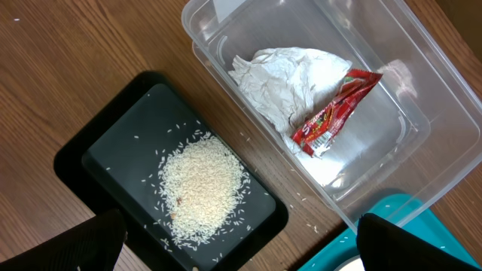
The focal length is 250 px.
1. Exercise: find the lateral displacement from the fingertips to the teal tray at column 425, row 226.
Right: 0.274 m
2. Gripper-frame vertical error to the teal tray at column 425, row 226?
Down: 0.208 m
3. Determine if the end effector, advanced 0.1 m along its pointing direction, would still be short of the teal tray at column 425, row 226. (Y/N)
Y
